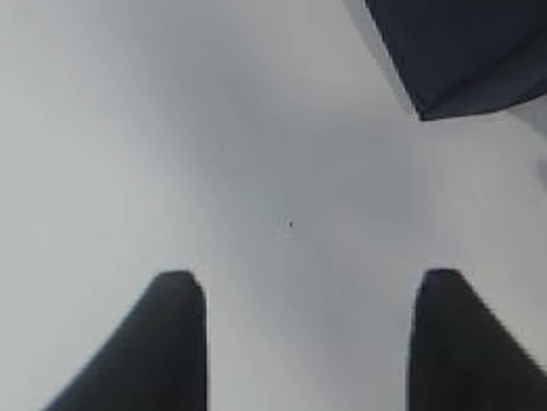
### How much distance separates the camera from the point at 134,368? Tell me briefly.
The point at 134,368 appears at a camera distance of 3.8 inches.

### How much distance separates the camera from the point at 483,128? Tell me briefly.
The point at 483,128 appears at a camera distance of 19.2 inches.

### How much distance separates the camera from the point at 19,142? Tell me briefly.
The point at 19,142 appears at a camera distance of 17.2 inches.

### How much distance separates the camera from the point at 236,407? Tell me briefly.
The point at 236,407 appears at a camera distance of 16.9 inches.

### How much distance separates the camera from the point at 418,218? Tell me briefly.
The point at 418,218 appears at a camera distance of 18.4 inches.

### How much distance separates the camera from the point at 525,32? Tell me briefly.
The point at 525,32 appears at a camera distance of 15.2 inches.

